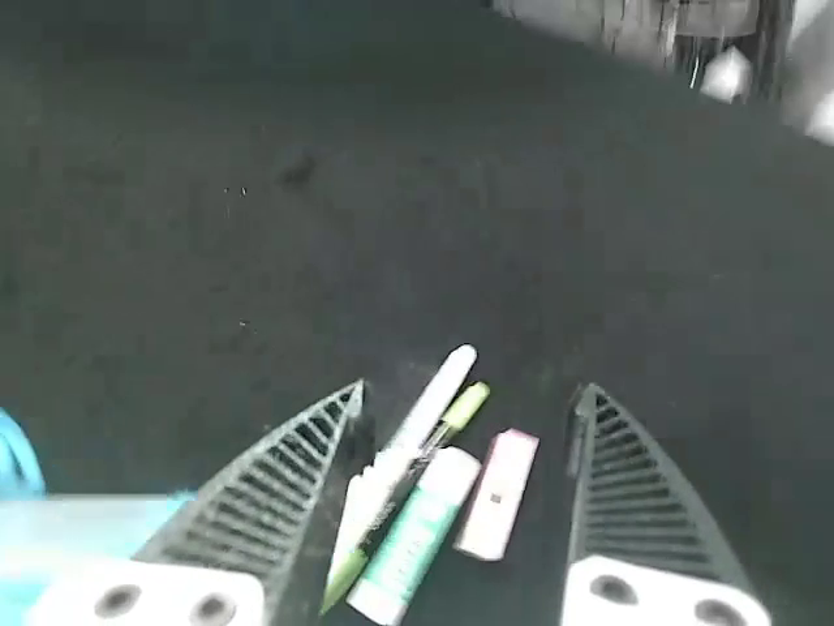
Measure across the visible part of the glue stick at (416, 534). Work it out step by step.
True span ≈ 2.4 cm
Opposite edges: (394, 521), (438, 547)
Span in the image = √((438 − 394)² + (547 − 521)²) = 51 px
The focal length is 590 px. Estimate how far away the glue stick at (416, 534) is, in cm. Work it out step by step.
Distance from the camera = focal length × true span / span in the image = 590 × 2.4 / 51 = 27.8 cm
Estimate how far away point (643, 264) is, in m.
0.35
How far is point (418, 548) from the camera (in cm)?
27.5
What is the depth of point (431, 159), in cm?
36.0
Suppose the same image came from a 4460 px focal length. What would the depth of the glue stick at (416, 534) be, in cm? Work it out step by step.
Distance from the camera = focal length × true span / span in the image = 4460 × 2.4 / 51 = 209.9 cm
